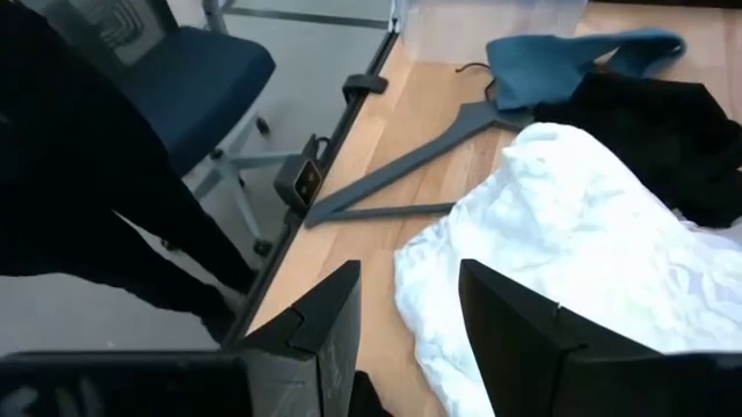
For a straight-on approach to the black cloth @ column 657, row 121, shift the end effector 10.6 inches to the right and 0.4 inches up.
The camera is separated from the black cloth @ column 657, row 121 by 14.3 inches.
